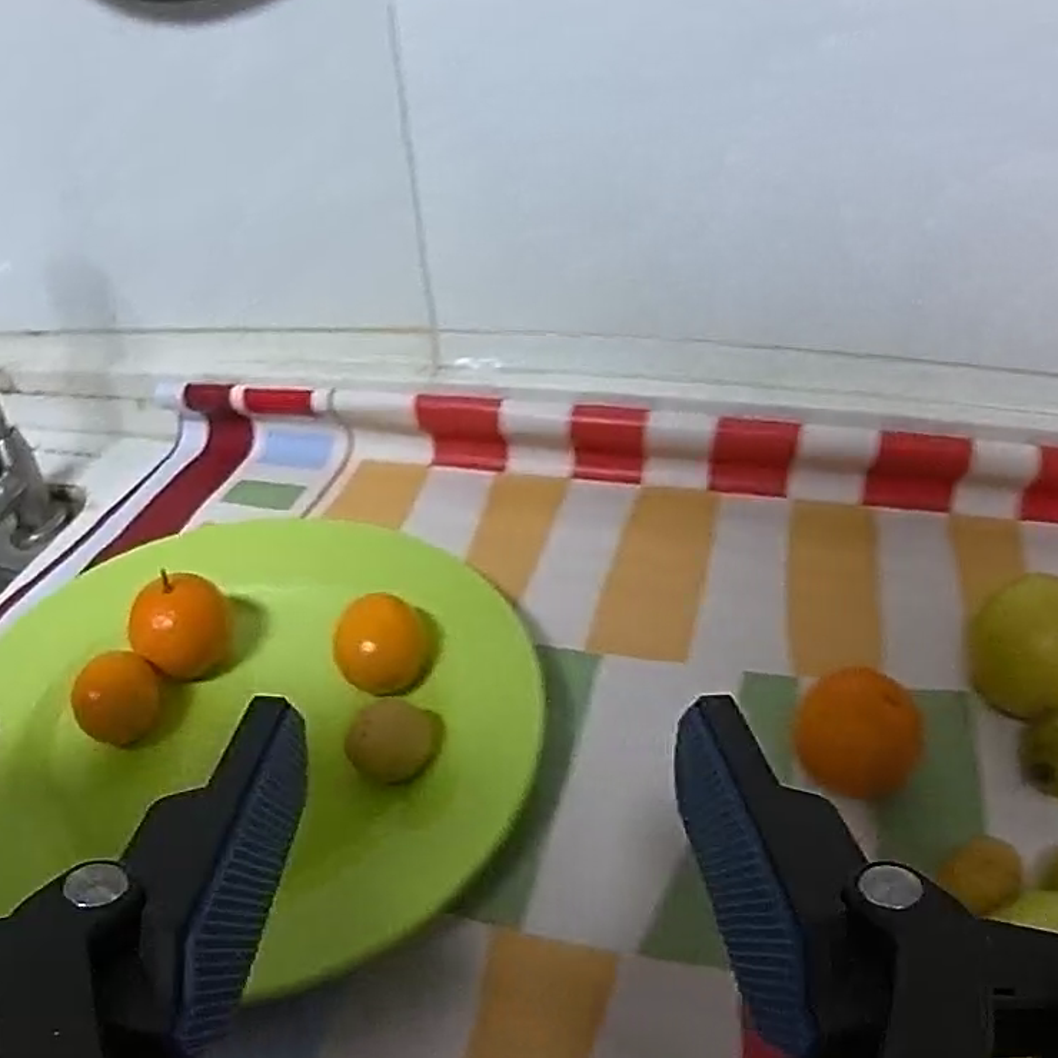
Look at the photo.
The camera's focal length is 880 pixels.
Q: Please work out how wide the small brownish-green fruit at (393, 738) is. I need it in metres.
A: 0.028 metres
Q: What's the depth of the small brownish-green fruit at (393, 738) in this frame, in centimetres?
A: 26.0 centimetres
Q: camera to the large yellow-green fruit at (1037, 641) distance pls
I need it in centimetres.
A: 24.4 centimetres
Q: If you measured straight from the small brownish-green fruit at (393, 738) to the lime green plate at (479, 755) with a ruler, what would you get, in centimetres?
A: 2.7 centimetres
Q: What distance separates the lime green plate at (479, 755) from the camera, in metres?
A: 0.264 metres
